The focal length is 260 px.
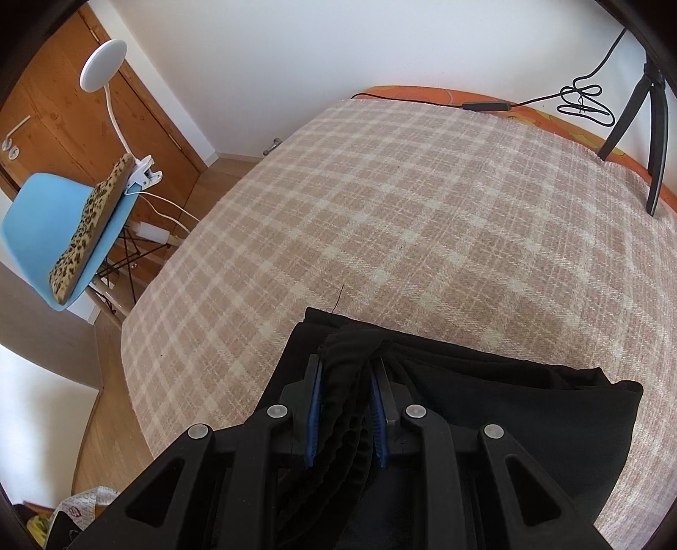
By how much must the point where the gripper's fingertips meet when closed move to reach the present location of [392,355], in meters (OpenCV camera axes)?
(0.027, -0.002, 0.010)

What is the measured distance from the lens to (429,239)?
18.2 centimetres

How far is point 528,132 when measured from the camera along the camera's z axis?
20.3 cm

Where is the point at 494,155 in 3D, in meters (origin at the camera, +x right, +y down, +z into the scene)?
(0.153, -0.138, 0.201)

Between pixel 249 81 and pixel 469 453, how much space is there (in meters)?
0.929

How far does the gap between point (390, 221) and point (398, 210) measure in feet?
0.048

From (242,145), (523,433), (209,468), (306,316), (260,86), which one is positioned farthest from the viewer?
(242,145)

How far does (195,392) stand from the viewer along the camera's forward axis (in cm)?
18.6

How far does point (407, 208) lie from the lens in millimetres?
202

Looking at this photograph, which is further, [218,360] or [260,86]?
[260,86]

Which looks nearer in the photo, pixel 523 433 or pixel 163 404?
pixel 523 433

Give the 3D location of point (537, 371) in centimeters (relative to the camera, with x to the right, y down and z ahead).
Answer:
(10.9, 4.4, 11.0)

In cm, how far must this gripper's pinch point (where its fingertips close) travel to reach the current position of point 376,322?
4.6

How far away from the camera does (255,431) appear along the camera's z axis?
0.225ft

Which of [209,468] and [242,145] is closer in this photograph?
[209,468]

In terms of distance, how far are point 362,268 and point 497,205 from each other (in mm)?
124

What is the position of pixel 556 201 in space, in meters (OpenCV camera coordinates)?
(0.186, -0.079, 0.157)

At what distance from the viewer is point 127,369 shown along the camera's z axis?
0.242 m

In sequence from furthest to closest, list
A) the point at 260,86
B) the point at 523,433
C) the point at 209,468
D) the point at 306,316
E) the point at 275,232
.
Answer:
the point at 260,86
the point at 275,232
the point at 306,316
the point at 523,433
the point at 209,468

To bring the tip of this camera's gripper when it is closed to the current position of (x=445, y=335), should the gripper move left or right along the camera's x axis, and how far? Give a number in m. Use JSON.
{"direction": "right", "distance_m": 0.061}

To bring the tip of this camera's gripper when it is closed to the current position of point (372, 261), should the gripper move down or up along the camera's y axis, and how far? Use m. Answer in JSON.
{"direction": "up", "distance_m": 0.060}

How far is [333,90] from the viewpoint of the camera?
471 mm

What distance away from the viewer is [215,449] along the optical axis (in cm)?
6.4

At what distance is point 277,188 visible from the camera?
0.282 metres

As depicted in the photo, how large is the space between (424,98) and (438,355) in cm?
39.5

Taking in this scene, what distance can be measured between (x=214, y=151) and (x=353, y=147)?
4.707 feet
